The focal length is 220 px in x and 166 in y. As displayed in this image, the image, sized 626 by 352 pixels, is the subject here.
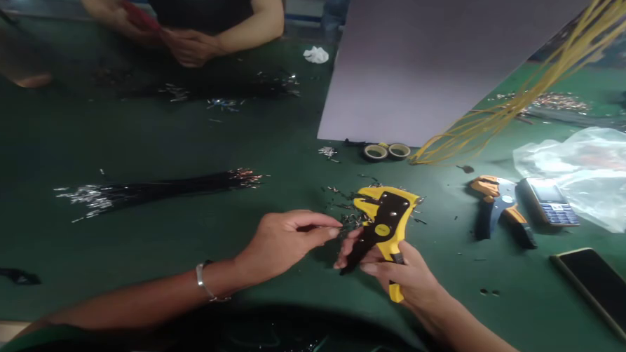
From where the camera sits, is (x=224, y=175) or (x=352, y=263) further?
(x=224, y=175)

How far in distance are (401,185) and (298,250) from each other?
298 millimetres

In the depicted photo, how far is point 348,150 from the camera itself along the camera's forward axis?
482 millimetres

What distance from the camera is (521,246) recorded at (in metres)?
0.384

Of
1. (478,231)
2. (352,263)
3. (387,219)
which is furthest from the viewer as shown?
(478,231)

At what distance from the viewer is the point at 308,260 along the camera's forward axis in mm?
310

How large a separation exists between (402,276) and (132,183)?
0.454 metres

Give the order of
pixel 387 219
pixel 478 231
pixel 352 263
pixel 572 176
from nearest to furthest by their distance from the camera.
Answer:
pixel 387 219, pixel 352 263, pixel 478 231, pixel 572 176

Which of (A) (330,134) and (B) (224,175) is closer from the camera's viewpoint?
(B) (224,175)

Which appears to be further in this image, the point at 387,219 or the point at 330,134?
the point at 330,134

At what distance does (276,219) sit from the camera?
0.221 metres

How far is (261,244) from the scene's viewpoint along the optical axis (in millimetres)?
205

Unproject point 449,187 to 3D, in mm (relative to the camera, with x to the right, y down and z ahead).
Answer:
(257, 35, 450)

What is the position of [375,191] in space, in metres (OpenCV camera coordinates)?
(0.071, 0.025, 0.266)

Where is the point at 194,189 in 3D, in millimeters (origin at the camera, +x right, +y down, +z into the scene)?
(-209, 32, 373)

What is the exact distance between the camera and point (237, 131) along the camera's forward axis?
47.6cm

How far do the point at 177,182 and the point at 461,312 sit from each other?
0.472 metres

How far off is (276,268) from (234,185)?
0.238 metres

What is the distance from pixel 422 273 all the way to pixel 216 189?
34.0 centimetres

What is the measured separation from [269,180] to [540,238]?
19.57 inches

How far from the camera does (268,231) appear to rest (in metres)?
0.212

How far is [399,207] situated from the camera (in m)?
0.243

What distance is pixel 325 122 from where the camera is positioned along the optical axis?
0.446 m
